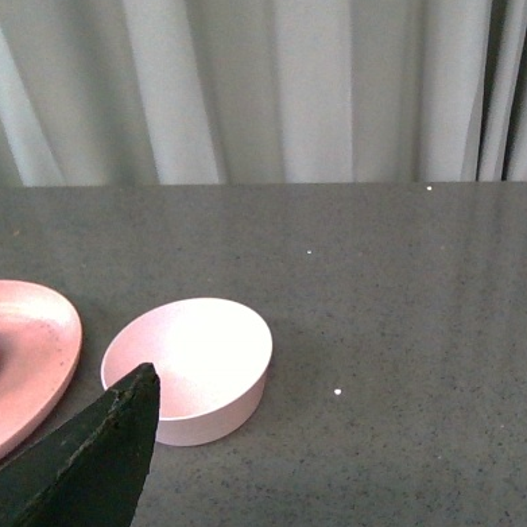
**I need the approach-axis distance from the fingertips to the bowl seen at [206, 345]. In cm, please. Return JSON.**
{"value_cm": 27.8}

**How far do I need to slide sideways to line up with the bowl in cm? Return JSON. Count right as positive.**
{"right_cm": -11.9}

